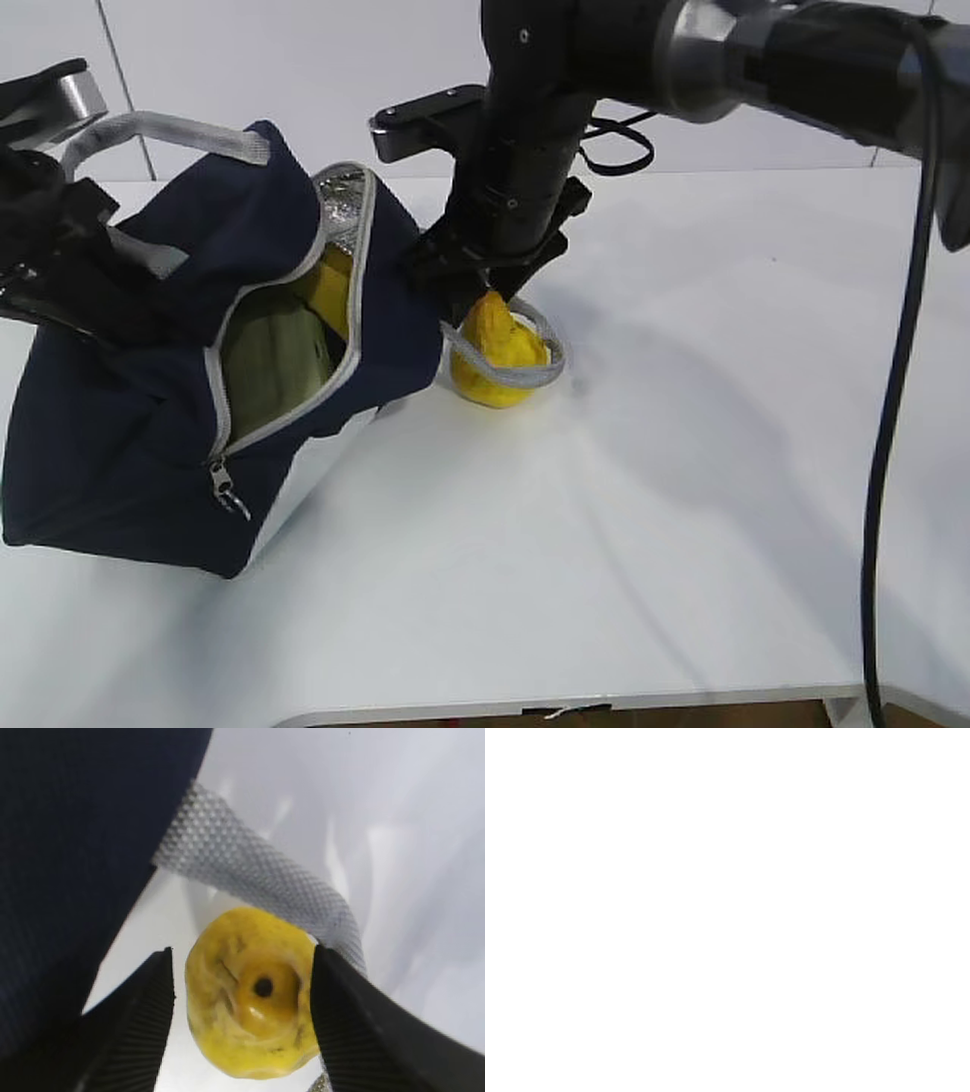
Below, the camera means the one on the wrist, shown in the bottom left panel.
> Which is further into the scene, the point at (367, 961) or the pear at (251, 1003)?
The point at (367, 961).
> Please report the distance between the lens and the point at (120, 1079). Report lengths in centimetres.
About 7 cm.
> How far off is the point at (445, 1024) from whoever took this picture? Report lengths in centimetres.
About 20 cm.
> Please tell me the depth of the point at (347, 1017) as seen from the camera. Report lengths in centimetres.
About 9 cm.
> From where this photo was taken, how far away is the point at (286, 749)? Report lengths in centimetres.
About 19 cm.
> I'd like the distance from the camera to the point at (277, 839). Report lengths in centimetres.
About 19 cm.
